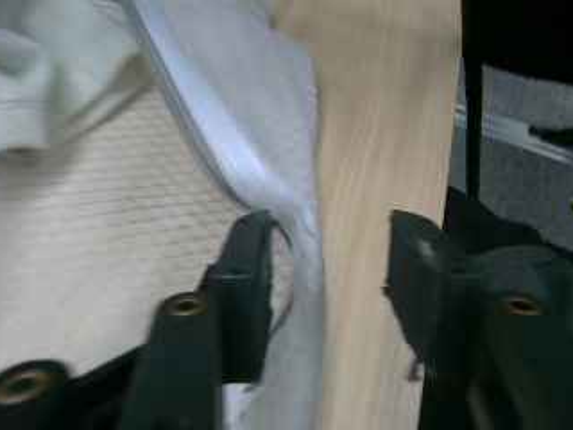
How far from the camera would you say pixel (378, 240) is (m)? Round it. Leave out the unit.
0.17

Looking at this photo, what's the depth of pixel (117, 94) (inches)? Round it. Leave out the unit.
7

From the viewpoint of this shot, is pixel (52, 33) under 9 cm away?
Nope.

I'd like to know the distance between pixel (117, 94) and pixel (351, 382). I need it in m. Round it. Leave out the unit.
0.16

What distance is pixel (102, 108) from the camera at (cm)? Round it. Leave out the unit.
18

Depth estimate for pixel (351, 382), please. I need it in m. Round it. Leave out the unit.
0.14

